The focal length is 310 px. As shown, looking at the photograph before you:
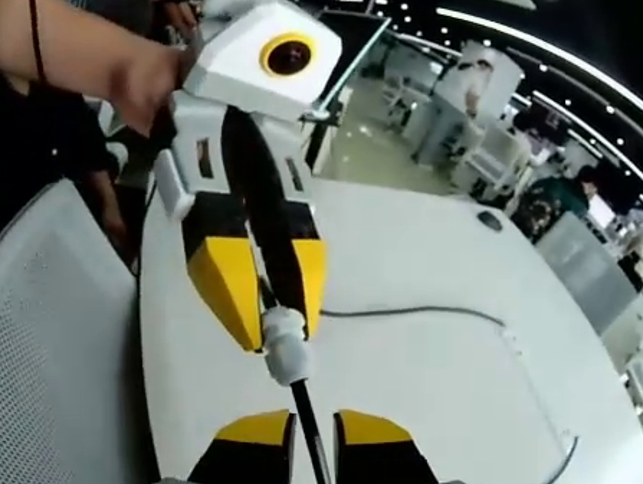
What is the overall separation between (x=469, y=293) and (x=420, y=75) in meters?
5.25

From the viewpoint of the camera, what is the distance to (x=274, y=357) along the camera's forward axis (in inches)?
4.63

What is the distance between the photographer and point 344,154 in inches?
114.48

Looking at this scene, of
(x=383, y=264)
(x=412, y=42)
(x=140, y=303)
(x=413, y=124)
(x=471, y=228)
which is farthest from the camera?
(x=412, y=42)

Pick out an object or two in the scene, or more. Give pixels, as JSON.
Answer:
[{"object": "thin black cable", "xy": [315, 453]}]

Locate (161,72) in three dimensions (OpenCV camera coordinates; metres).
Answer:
(-0.093, -0.104, 0.145)

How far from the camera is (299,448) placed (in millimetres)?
248

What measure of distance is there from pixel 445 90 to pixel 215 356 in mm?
3878

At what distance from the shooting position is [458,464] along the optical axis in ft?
0.90

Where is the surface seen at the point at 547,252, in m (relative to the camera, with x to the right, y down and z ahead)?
(0.850, 0.022, 0.916)

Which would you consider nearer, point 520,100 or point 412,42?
point 520,100

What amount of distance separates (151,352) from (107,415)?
8.7 centimetres

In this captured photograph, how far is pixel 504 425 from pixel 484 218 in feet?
2.27

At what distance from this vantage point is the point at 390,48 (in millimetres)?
4659

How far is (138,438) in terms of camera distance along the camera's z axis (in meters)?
0.20

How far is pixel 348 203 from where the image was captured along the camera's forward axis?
0.64 metres

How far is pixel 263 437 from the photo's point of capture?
75mm

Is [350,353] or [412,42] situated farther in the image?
[412,42]
